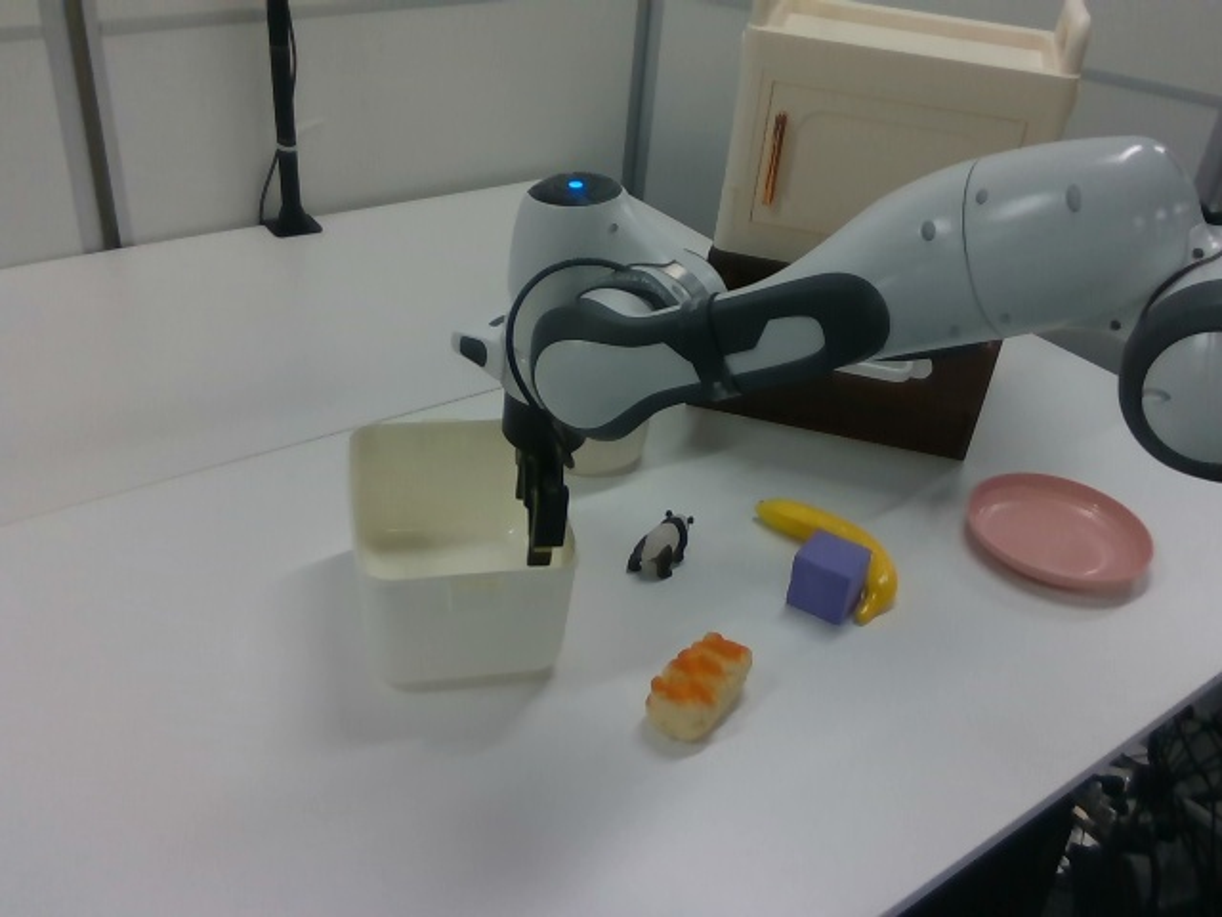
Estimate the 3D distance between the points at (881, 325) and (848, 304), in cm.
2.4
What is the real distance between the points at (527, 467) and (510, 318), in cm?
14.7
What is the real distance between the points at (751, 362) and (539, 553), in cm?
35.7
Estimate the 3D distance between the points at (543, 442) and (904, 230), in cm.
37.8
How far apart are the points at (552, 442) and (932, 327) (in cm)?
36.4
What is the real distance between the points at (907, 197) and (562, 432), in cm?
36.6
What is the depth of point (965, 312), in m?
0.69
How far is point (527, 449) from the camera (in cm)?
97.0
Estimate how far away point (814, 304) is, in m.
0.69
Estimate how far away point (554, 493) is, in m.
0.96
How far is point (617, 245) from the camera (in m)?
0.84
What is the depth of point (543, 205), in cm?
83.7
